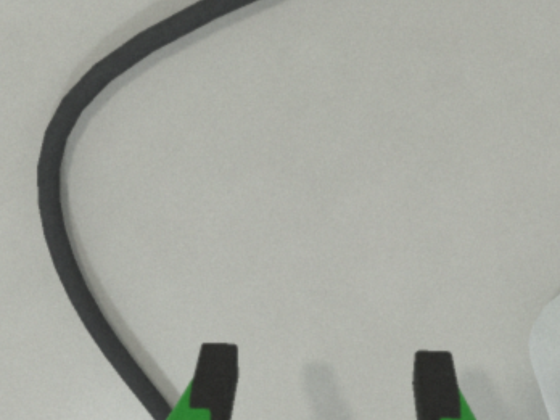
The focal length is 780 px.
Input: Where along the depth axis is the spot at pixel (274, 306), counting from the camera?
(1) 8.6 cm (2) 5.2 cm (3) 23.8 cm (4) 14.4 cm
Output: 3
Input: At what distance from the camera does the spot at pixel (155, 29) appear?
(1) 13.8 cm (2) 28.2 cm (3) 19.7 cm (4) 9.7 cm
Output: 3
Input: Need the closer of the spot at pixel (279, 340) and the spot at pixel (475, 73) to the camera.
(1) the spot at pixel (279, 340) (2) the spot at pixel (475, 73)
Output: 2
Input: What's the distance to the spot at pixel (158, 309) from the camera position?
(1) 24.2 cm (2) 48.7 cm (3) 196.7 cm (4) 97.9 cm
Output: 1
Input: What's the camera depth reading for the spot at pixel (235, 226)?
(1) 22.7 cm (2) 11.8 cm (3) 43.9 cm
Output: 1
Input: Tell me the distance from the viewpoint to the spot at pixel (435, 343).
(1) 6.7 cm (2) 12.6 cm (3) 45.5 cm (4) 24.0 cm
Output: 4
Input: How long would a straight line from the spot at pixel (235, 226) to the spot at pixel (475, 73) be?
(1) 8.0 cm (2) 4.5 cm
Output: 1
